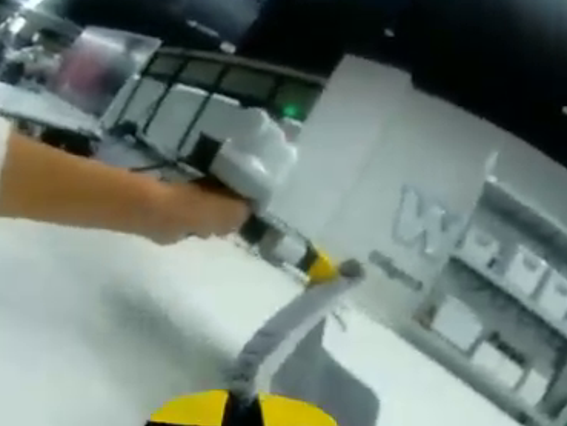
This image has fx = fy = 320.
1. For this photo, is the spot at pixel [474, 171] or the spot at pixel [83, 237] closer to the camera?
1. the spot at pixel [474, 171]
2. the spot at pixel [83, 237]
2. the spot at pixel [83, 237]
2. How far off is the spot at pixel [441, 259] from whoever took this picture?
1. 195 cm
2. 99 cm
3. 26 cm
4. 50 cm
1. 195 cm
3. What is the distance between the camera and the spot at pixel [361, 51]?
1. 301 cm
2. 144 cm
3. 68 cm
1. 301 cm
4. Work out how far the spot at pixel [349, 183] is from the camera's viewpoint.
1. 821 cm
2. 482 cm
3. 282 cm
3. 282 cm
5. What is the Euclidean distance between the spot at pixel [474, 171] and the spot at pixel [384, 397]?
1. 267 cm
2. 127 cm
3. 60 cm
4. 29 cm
1. 267 cm
